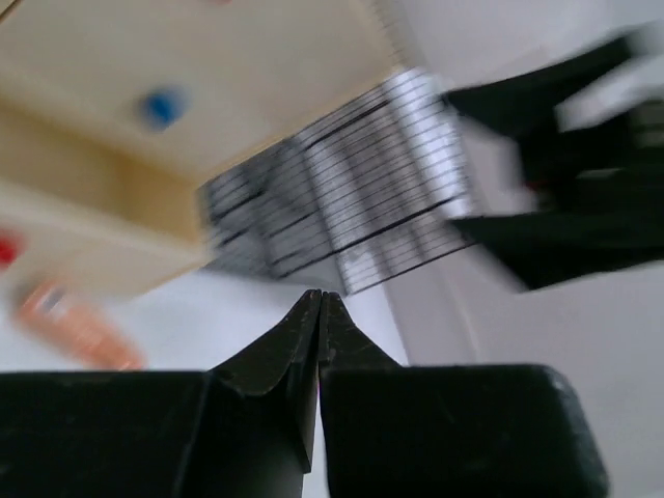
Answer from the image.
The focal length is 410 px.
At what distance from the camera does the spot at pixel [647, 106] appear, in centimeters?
around 22 centimeters

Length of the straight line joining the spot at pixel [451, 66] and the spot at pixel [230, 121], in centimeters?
around 70 centimeters

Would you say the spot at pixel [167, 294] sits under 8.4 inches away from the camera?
no

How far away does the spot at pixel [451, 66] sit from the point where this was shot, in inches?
around 32 inches

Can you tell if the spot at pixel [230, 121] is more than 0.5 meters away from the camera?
no

